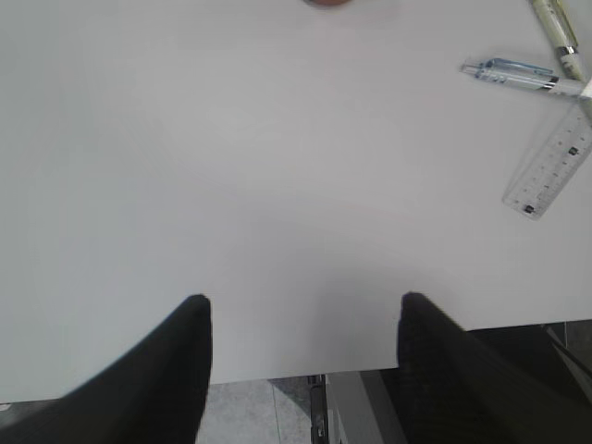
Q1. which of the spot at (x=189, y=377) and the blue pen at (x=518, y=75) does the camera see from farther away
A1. the blue pen at (x=518, y=75)

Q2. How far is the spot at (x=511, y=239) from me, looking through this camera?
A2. 345 mm

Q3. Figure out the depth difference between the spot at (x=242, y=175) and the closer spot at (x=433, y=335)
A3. 248 mm

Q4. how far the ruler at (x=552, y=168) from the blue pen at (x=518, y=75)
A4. 72 mm

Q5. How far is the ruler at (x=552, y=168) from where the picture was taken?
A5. 333 mm

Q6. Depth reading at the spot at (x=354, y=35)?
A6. 333 mm

